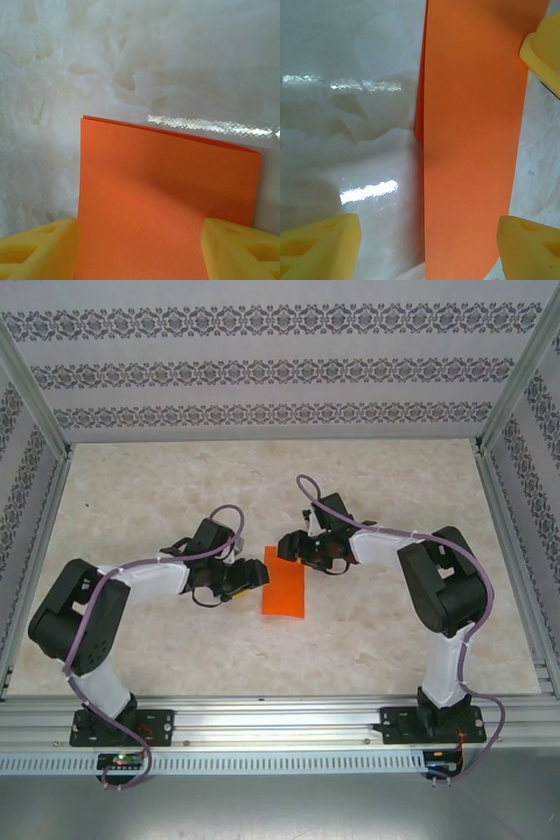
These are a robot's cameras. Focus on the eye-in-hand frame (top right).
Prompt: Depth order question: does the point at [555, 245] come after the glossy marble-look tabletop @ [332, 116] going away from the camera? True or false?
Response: false

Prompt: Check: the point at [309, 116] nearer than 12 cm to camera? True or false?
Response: true

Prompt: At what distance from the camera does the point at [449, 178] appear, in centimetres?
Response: 13.7

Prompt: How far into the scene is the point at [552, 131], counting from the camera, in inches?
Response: 8.3

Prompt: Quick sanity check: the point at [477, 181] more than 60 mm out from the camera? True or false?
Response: true

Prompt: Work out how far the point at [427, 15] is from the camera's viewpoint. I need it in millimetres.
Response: 101

